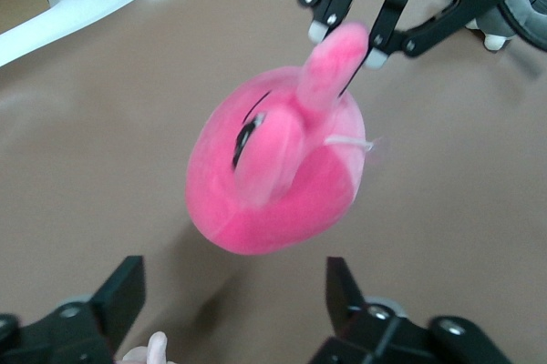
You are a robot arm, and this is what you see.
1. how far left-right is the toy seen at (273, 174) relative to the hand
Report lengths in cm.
Best guess: 1.9 cm right.
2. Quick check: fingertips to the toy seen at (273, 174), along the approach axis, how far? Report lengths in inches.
1.5 in or so.
